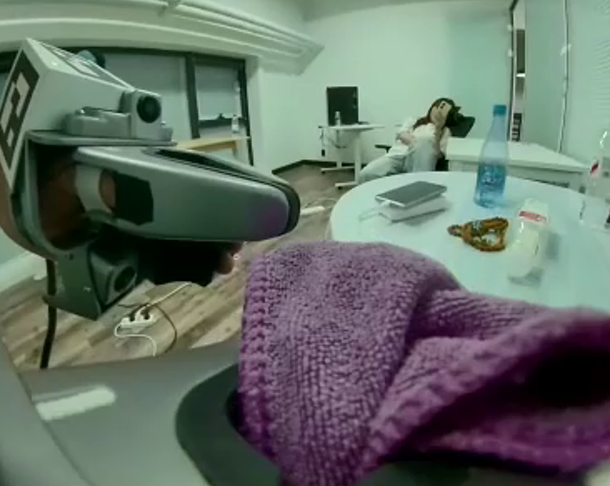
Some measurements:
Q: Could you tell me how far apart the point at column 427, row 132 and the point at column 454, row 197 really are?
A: 4.7ft.
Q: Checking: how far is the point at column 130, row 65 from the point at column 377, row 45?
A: 10.7ft.
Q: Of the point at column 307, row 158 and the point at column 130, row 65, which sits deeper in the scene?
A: The point at column 307, row 158.
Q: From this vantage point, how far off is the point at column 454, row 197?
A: 1.8ft.
